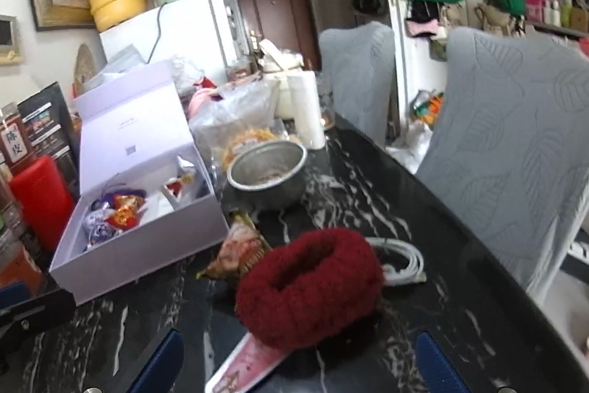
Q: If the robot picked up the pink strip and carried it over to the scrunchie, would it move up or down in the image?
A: Up.
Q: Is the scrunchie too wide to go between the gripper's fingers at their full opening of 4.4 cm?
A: Yes.
